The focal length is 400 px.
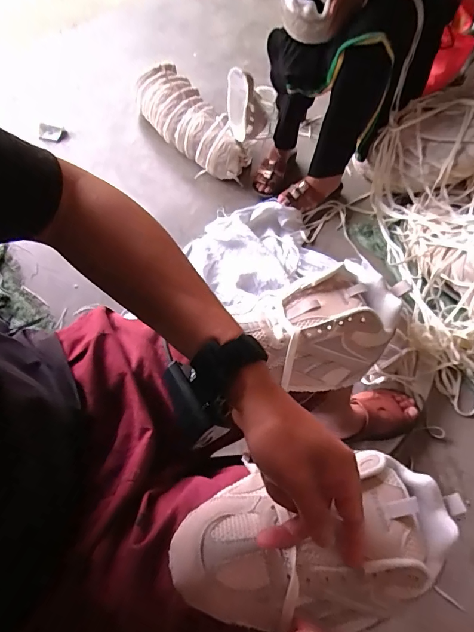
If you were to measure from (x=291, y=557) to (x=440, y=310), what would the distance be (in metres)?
0.81

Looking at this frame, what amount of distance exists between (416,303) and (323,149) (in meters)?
0.45

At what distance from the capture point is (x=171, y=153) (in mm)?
1234

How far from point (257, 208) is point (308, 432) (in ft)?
2.90

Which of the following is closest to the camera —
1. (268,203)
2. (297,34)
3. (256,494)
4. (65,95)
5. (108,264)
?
(108,264)

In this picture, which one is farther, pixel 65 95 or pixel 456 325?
pixel 65 95

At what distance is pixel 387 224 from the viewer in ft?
3.65

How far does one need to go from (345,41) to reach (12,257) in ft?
2.97

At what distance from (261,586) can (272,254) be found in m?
0.81

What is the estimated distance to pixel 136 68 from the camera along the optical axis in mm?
1327

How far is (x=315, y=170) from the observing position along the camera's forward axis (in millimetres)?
1074

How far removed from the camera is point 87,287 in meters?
1.02

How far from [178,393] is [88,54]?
4.875ft

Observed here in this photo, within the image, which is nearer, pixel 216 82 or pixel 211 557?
pixel 211 557

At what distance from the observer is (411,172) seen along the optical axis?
3.283 feet

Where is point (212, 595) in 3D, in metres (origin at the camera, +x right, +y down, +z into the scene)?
(-0.020, 0.225, 0.326)

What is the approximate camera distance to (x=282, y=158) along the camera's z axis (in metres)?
1.15

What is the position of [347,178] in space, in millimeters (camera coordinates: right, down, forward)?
(336, -418, 1229)

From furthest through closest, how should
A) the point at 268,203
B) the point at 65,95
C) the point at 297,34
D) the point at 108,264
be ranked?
the point at 65,95, the point at 268,203, the point at 297,34, the point at 108,264

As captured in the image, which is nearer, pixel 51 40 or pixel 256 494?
pixel 256 494

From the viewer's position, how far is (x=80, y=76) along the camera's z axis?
1.44 m

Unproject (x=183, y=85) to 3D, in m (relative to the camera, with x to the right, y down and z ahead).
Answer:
(-0.155, -0.667, 1.172)

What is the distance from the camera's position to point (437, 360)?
935mm
